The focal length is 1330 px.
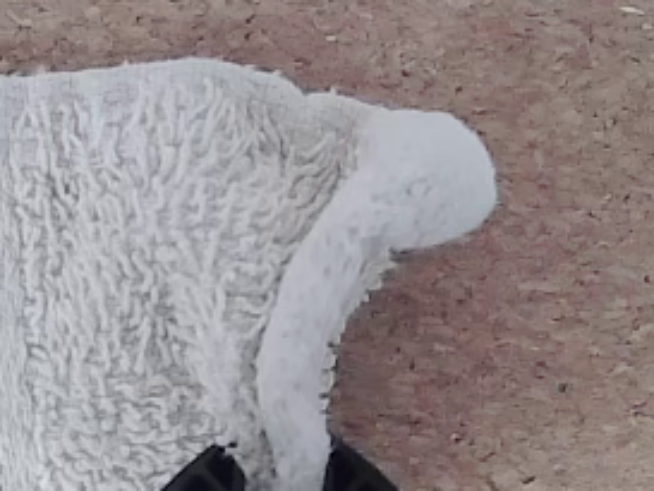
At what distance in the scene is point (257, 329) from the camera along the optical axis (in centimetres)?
12.6

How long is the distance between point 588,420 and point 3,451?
0.187 feet

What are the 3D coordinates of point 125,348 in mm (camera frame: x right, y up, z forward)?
(-19, -10, 126)

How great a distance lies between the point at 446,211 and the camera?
125mm

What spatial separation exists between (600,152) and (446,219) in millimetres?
18

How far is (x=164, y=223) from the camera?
12.6 cm

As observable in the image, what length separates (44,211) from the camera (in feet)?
0.417

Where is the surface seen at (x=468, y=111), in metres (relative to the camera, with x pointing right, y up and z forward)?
(0.014, 0.013, 0.130)

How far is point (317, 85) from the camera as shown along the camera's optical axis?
0.428ft

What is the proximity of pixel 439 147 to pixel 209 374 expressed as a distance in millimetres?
31

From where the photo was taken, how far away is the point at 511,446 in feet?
0.413

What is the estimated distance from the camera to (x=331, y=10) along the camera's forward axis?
0.132 metres

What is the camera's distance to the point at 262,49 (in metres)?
0.131

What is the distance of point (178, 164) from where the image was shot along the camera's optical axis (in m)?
0.126

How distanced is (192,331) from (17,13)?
38 millimetres

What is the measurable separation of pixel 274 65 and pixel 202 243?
1.9 centimetres

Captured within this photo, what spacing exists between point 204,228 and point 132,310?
0.010 m

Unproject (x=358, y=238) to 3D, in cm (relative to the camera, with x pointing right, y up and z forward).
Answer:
(0.3, 0.1, 12.3)
